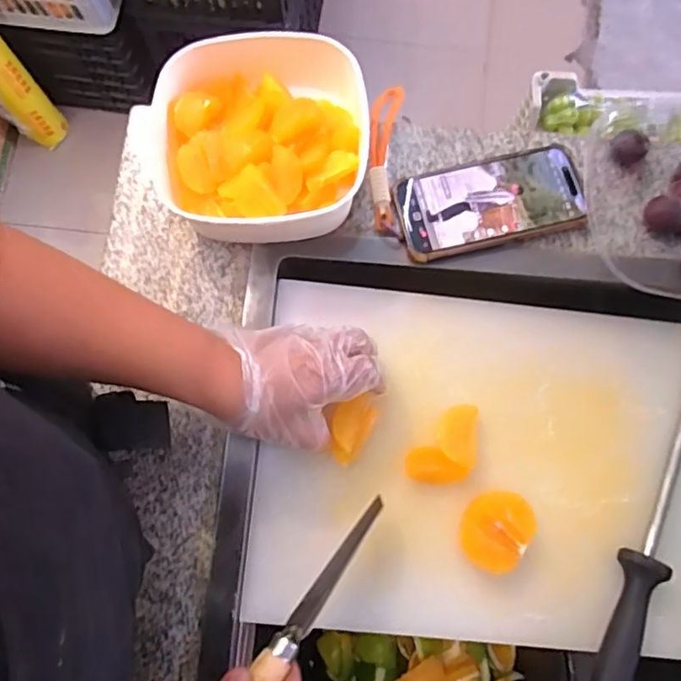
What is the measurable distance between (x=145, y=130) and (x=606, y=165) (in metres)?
0.40

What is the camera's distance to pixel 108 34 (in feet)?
4.25

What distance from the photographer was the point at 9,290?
318 millimetres

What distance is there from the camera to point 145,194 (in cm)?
51.4

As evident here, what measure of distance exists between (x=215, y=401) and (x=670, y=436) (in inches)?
14.44

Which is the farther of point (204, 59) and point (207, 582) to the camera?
point (204, 59)

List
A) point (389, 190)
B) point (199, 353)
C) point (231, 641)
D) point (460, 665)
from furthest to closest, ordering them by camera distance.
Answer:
point (460, 665), point (389, 190), point (231, 641), point (199, 353)

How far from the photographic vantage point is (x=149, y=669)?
0.41 metres

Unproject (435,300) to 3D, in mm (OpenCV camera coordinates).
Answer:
(82, -35, 505)

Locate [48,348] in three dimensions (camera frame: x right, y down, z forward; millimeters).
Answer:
(-173, 5, 340)

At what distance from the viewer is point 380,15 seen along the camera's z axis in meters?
1.55

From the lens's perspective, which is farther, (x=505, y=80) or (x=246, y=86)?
(x=505, y=80)

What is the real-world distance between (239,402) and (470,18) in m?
1.48

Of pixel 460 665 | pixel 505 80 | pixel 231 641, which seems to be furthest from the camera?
pixel 505 80

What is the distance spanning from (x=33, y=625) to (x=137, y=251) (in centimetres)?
35.3

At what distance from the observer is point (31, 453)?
0.24 meters

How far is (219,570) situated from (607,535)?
0.30m

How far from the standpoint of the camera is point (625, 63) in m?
1.43

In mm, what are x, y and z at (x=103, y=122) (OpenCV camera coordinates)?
(-666, -610, 1625)

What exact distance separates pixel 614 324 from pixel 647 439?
0.10 m

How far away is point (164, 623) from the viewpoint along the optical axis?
1.386 feet

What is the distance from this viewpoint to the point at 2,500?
0.21m

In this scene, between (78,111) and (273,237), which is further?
(78,111)
